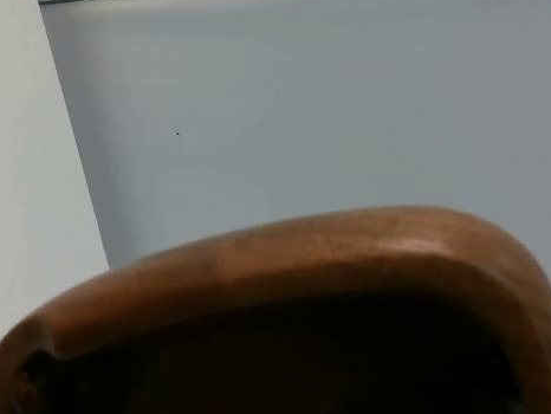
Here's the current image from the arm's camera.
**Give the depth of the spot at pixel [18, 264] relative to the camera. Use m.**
0.53 m

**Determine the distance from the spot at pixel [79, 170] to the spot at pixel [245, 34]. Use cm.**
18 cm

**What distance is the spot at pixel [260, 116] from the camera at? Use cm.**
56 cm

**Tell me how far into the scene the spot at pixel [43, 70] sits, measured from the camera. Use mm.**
552 mm

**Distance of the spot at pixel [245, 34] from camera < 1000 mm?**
yes

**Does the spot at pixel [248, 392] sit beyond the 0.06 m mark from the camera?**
yes

